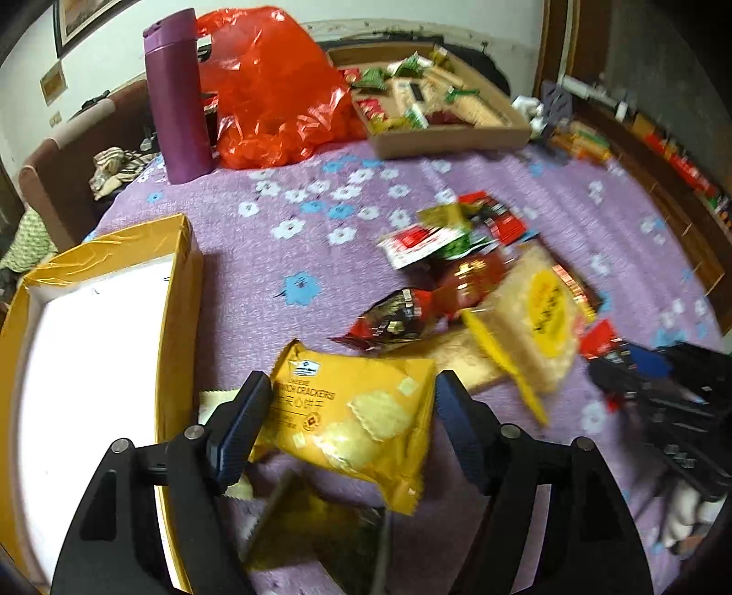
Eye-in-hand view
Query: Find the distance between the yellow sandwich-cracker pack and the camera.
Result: 3.9 in.
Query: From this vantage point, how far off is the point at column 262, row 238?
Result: Roughly 8.3 in.
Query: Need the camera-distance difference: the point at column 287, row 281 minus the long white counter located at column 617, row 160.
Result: I don't see the long white counter anywhere in the frame.
